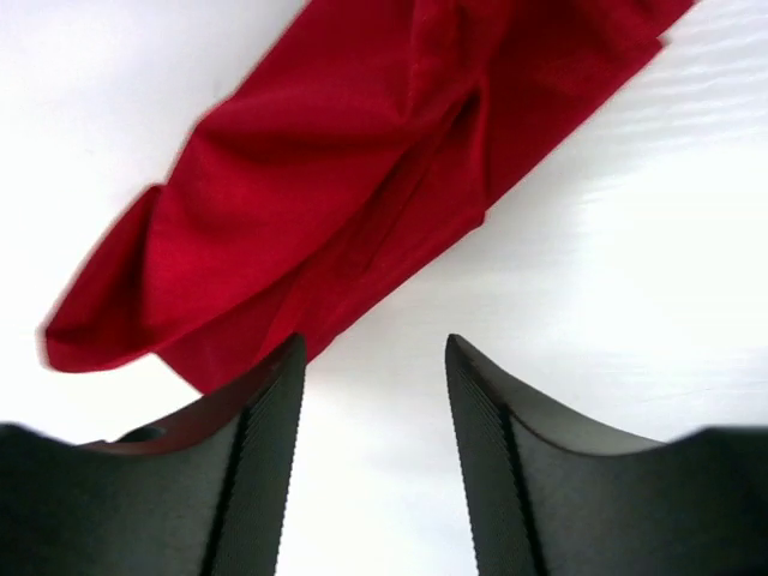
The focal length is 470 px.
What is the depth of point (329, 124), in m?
0.15
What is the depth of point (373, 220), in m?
0.17
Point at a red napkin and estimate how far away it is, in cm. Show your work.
Location: (451, 120)
Edge pixels: (258, 66), (440, 253)
Size in pixels = √((440 - 258)² + (253 - 66)²) = 261 px
Real size ≈ 9.0 cm
Depth = focal length × real size / size in pixels = 470 × 9.0 / 261 = 16.2 cm
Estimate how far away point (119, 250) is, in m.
0.19
